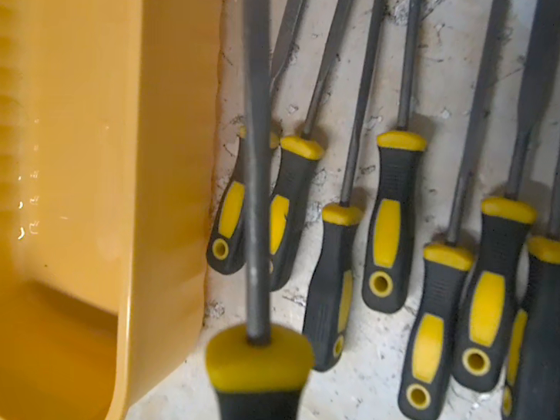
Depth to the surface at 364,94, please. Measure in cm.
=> about 19.3 cm
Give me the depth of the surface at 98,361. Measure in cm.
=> about 25.3 cm
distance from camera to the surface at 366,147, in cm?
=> about 20.1 cm
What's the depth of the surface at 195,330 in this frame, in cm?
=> about 23.6 cm
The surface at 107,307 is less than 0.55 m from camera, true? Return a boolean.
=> true
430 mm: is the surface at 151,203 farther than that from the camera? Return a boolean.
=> false
